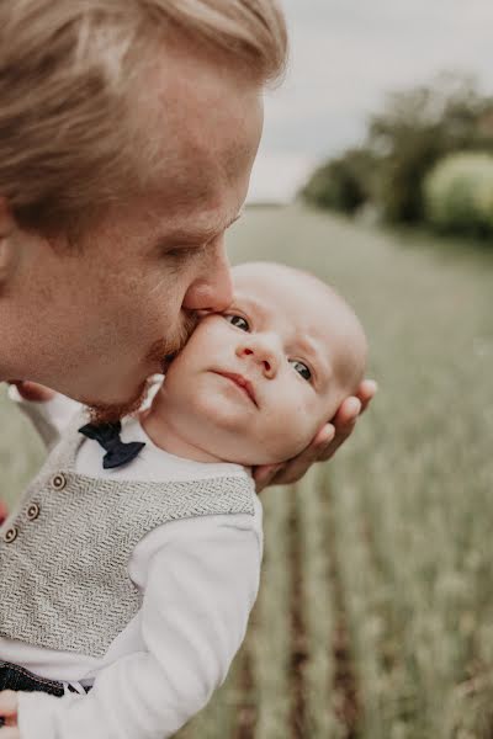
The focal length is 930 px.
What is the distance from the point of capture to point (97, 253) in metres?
1.08

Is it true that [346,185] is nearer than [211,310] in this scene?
No

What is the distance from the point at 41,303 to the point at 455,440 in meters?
3.89

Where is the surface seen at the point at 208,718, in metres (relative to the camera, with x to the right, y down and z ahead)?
(-0.10, 0.94, 2.48)

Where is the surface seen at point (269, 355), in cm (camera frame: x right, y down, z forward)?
(4, -2, 144)

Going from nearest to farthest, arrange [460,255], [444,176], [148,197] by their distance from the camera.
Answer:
1. [148,197]
2. [460,255]
3. [444,176]

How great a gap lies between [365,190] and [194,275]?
112 feet

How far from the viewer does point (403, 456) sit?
456 cm

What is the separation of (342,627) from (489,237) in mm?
17212

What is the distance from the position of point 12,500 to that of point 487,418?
8.76 feet

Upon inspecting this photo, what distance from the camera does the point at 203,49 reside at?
40.2 inches

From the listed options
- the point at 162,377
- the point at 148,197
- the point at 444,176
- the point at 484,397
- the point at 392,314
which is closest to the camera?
the point at 148,197

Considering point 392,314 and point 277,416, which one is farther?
point 392,314

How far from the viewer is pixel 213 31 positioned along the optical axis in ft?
3.28

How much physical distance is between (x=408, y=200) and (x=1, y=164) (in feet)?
77.5

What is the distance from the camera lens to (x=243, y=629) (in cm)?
130

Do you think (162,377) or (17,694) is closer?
(17,694)

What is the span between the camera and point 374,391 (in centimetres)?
173

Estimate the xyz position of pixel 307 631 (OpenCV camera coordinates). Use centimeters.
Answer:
(21, 91, 321)

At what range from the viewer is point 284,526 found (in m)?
3.88

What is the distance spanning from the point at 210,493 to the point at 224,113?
54cm

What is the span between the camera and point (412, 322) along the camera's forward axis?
8.46 metres

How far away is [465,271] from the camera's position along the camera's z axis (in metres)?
12.9
